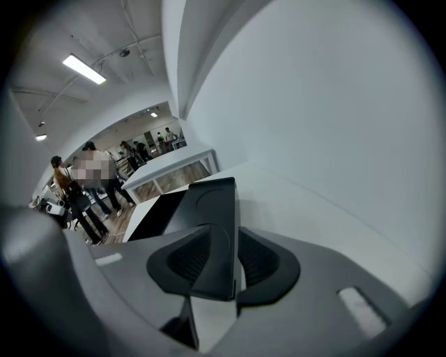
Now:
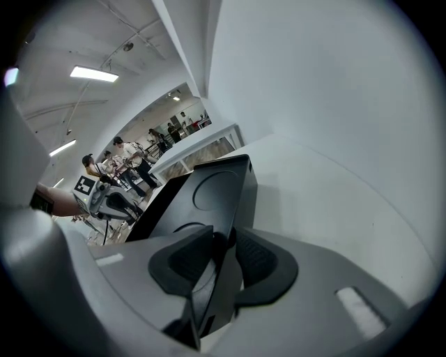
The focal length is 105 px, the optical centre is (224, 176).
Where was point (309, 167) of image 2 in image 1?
[273, 186]
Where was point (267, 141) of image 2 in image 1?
[242, 167]
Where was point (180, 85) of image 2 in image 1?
[162, 103]
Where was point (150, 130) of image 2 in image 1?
[123, 142]
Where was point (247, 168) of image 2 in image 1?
[234, 187]
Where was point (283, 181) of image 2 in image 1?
[257, 196]
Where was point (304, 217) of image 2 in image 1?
[273, 218]
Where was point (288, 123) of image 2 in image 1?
[259, 154]
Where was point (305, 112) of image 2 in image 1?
[271, 148]
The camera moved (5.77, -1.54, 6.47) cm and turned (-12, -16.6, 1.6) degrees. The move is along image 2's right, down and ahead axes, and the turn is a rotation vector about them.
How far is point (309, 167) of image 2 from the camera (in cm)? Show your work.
Match in image 1: (273, 186)
Lens distortion: too large to triangulate
Depth by eye ≈ 20.2 cm
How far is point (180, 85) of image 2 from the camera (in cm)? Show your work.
Match in image 1: (162, 103)
Lens distortion: too large to triangulate
Depth by eye ≈ 246.4 cm
